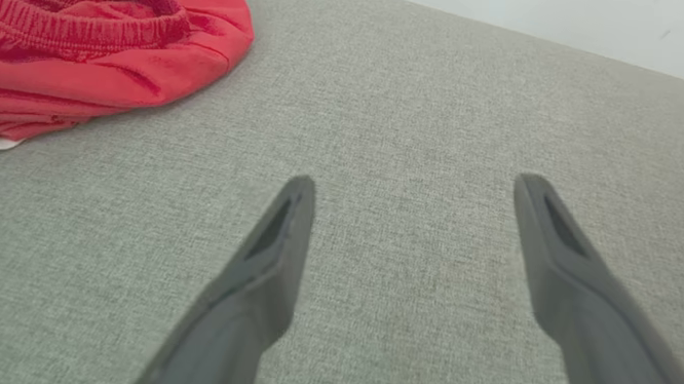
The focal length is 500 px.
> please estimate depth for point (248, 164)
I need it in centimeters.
~24 centimeters
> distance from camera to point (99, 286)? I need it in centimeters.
~19 centimeters
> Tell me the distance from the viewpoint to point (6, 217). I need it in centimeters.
~21 centimeters
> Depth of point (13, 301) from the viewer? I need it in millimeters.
~188 millimeters
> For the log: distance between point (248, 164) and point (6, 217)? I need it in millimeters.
~95 millimeters
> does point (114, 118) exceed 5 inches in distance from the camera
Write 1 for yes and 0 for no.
1
